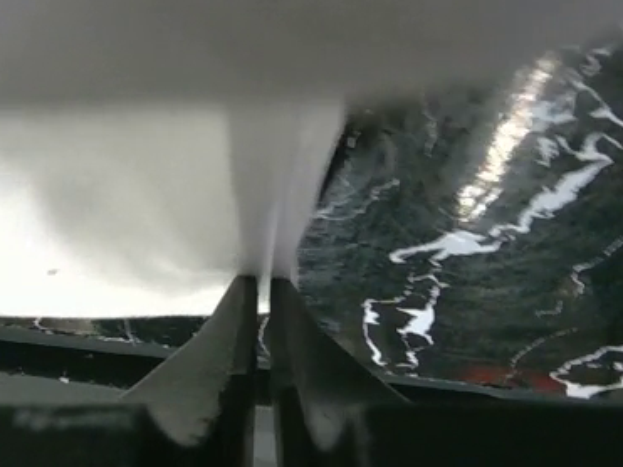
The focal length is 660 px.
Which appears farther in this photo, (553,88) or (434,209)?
(434,209)

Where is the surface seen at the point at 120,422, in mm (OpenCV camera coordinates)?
(-11, 11, 38)

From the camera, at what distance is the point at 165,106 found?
106mm

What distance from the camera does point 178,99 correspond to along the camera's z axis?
10.5 cm

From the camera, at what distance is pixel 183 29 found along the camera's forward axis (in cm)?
9.3

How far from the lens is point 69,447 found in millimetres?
33

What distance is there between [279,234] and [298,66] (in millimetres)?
46

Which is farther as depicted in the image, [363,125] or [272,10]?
[363,125]

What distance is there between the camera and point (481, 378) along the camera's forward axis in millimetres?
205

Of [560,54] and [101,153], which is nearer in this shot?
[560,54]

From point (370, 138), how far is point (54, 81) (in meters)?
0.053

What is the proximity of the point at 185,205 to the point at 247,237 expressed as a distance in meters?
0.015

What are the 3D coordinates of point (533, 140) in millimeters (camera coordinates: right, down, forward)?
(37, -16, 112)

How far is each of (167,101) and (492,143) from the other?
0.181ft

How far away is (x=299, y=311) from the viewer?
123 mm

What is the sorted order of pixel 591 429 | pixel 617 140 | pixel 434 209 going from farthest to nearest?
pixel 434 209
pixel 617 140
pixel 591 429

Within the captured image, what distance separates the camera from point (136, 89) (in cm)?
10.3

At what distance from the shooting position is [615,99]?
103mm

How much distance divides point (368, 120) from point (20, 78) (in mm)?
57

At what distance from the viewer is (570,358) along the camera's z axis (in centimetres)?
18.8

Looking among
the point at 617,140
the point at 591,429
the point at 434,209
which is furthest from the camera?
the point at 434,209

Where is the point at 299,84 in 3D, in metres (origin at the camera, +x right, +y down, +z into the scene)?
(-0.002, -0.023, 0.102)

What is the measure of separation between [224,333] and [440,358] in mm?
102
